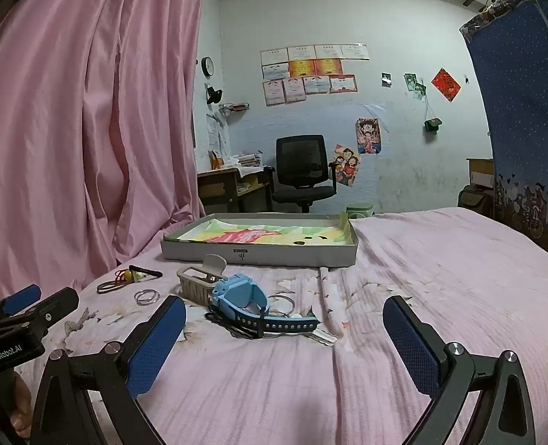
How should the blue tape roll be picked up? Grip it gently by its outer sides or rim, taking care not to disturb the items around it.
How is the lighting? Bright and fairly even
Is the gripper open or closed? Open
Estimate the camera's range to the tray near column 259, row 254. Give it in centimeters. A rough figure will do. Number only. 36
